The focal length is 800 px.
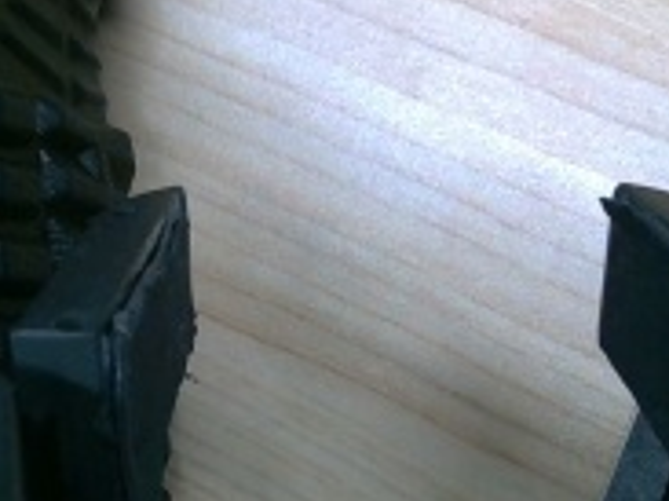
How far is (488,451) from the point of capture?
130 mm

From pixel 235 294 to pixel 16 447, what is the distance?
3.01 inches

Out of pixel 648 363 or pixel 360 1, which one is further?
pixel 360 1

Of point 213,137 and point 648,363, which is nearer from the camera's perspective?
point 648,363

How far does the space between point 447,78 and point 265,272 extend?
0.049 meters

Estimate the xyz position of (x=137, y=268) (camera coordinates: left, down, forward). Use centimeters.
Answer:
(2.0, 0.2, 8.1)

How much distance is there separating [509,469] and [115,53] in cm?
10.3

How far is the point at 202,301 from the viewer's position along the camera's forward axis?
0.138 metres

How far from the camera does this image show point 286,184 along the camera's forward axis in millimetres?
142

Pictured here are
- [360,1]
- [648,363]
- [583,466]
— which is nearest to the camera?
[648,363]

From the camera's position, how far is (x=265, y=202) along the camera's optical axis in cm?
14.1

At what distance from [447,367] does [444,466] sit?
0.61 inches

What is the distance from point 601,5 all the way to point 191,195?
3.35 inches

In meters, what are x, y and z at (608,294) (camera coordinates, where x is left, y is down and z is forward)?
(-0.034, 0.005, 0.101)

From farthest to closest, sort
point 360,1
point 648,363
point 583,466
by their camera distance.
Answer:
point 360,1 > point 583,466 > point 648,363

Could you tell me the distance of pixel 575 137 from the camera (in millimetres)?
142

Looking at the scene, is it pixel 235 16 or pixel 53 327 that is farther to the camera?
pixel 235 16

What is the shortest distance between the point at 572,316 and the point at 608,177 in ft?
0.085

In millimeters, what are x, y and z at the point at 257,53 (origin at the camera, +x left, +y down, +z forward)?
(15, -38, 148)

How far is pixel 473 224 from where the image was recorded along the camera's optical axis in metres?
0.139

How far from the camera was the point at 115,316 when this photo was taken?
0.072 m

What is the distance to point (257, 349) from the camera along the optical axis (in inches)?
5.34

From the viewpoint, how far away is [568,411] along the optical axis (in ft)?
0.430
